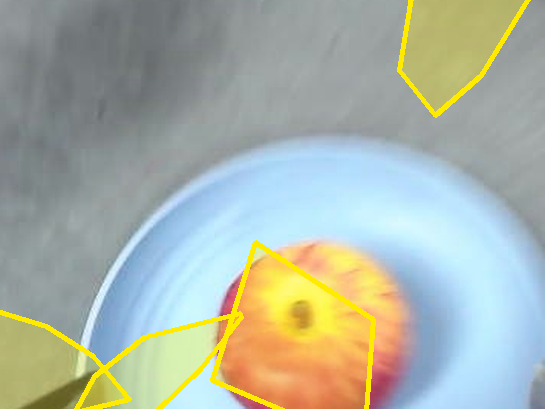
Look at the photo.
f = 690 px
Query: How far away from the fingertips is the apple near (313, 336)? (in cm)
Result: 10.5 centimetres
